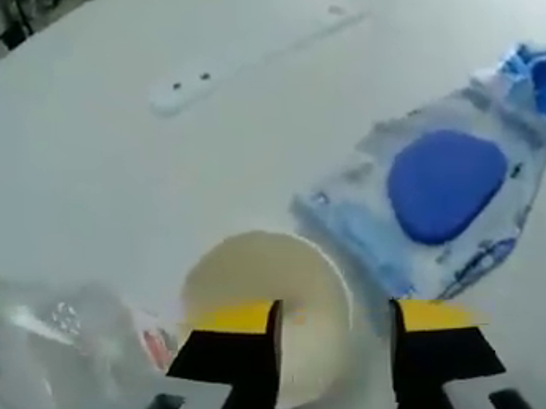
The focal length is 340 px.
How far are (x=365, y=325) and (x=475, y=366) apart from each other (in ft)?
0.404

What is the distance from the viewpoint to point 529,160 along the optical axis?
0.214 m

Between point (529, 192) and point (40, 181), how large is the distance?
0.457 meters

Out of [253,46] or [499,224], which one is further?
[253,46]

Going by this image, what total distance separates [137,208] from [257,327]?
201 millimetres

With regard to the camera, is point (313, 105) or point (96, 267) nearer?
point (96, 267)

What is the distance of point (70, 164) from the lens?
306 millimetres

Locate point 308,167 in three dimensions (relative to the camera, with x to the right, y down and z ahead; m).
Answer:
(0.028, -0.029, 0.257)

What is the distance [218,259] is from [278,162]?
5.69 inches

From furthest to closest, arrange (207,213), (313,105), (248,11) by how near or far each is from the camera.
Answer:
(248,11) > (313,105) > (207,213)

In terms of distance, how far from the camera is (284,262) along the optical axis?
0.432 ft

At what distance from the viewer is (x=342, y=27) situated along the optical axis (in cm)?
36.5

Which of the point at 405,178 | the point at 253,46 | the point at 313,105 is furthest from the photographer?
the point at 253,46

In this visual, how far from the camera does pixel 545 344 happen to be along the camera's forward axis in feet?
0.494

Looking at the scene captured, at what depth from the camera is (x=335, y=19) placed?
377 mm

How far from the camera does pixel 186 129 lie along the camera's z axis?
30.3 cm

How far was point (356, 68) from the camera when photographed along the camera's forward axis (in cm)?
31.5

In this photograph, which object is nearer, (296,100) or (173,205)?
(173,205)

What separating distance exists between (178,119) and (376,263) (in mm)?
226

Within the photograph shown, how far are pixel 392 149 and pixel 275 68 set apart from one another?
166 mm

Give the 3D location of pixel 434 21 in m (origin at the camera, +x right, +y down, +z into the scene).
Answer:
(0.206, -0.237, 0.354)

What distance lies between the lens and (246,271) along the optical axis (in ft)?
0.438

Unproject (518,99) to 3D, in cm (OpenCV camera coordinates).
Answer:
(21.6, -8.9, 23.0)
